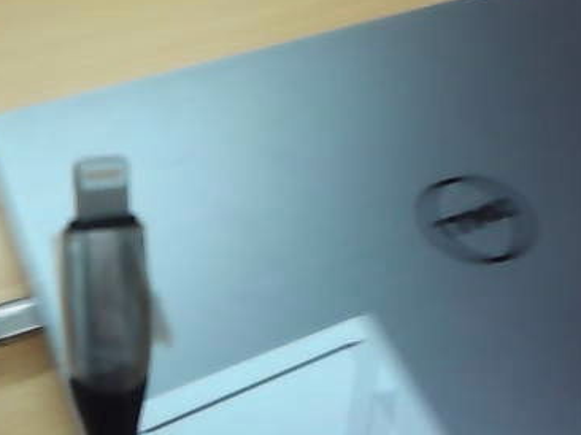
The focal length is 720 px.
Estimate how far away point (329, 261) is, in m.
0.257
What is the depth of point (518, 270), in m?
0.263
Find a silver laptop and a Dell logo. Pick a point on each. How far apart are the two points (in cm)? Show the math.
Silver laptop: pixel (462, 170), depth ~ 29.1 cm
Dell logo: pixel (470, 215), depth ~ 27.7 cm
Offset in the image plane ~ 1.7 cm
Depth offset = 29.1 - 27.7 = 1.4 cm
Straight-line distance = sqrt(offset in the image plane**2 + depth offset**2) = sqrt(1.7**2 + 1.4**2) = 2.2 cm
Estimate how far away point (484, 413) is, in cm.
22.8
